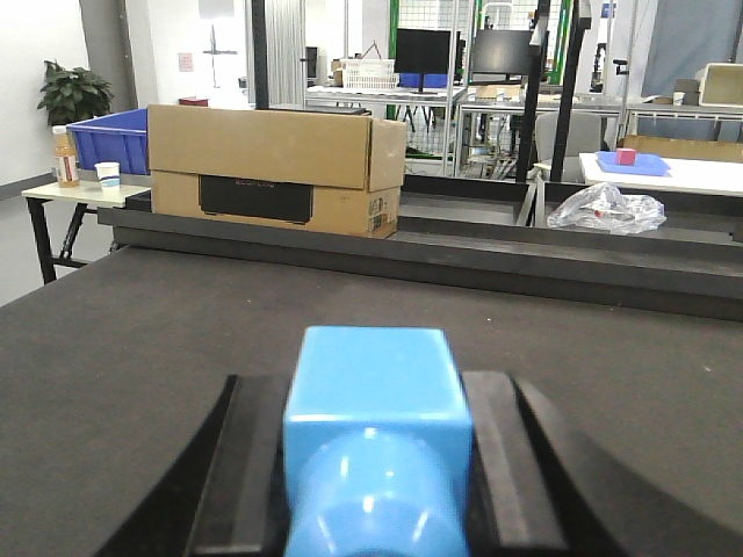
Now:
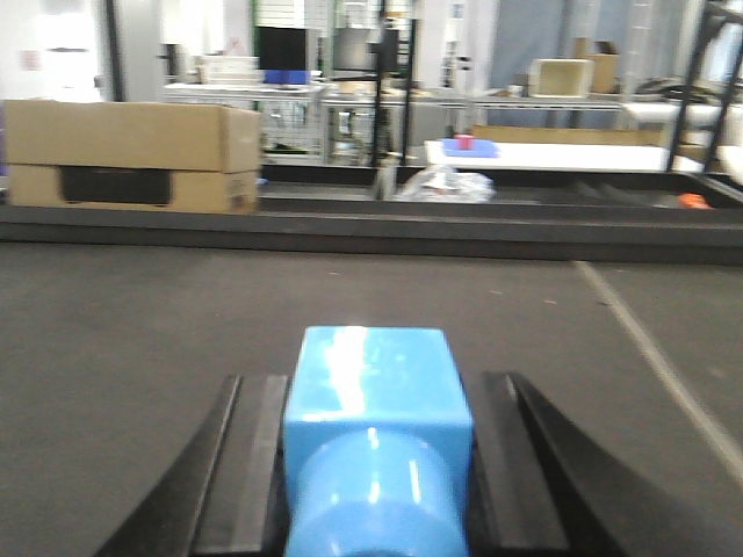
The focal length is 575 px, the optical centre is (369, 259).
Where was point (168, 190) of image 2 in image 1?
[308, 207]
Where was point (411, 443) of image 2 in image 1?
moved
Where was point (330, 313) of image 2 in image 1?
[484, 371]
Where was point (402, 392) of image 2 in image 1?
moved
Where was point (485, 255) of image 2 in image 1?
[676, 309]
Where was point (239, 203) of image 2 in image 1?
[380, 223]
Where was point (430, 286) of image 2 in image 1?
[606, 345]
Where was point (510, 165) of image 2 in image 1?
[682, 186]
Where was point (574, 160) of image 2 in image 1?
out of view
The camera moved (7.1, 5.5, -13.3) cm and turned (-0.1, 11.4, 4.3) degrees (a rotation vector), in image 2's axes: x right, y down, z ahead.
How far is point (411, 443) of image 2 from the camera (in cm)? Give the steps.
Match in image 1: it moved, so can't triangulate
Estimated depth ≈ 8.8 cm
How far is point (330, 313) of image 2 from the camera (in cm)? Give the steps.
Match in image 1: (484, 371)
Lens distortion: small
With the camera's turn undone = (484, 371) rotated by (0.1, -11.4, -4.3) degrees = (376, 363)
Disparity in y = 363 − 313 = 50 px
Pixels from centre = 363 − 259 = 104 px
Depth = (focal length × move down − pixels from centre × move ahead) / disparity = (575 × 5.5 − 104 × (-13.3)) / 50 = (3162.5 − (-1383.2)) / 50 = 4545.7 / 50 = 90.9 cm
